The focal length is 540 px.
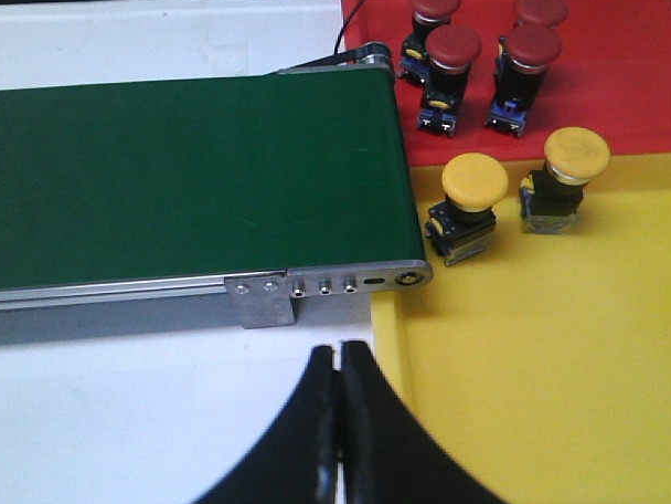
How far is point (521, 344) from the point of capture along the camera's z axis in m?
0.341

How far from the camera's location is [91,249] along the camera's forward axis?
0.980 ft

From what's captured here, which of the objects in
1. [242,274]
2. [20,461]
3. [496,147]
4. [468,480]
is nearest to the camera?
[468,480]

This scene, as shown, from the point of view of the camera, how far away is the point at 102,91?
0.356 metres

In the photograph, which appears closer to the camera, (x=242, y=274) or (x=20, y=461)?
(x=242, y=274)

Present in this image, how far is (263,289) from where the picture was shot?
0.985 ft

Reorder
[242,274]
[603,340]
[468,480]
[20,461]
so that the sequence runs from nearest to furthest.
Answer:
[468,480], [242,274], [20,461], [603,340]

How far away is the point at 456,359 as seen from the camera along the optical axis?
337 mm

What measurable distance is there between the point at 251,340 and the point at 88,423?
103 mm

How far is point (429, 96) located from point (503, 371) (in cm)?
20.1

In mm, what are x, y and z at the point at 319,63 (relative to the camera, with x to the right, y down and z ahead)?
(-11, -133, 382)

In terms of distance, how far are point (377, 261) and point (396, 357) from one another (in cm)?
5.8

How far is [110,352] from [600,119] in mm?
399

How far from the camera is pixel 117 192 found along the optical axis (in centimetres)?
31.7

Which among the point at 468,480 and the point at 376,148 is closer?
the point at 468,480

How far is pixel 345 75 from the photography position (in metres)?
0.363

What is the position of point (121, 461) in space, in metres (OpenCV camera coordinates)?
(-0.120, 0.118, 0.313)

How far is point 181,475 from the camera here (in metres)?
0.309

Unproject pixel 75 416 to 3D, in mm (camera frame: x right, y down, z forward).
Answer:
(-153, 96, 326)

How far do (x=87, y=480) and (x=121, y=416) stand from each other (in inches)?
1.44

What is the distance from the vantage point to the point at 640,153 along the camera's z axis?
14.78 inches

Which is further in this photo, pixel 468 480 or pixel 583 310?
pixel 583 310

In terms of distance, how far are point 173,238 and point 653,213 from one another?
32.8cm
